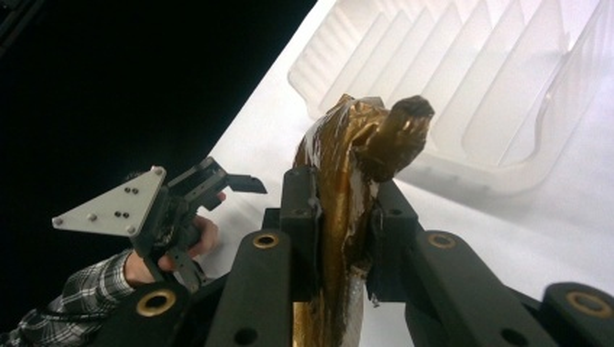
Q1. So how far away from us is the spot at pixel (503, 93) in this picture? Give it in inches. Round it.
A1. 10 inches

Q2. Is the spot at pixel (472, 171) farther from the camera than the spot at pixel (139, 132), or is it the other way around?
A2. The spot at pixel (139, 132)

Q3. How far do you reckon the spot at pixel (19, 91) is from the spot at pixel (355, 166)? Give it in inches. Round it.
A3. 38 inches

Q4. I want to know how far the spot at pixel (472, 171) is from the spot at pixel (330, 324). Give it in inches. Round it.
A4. 8 inches

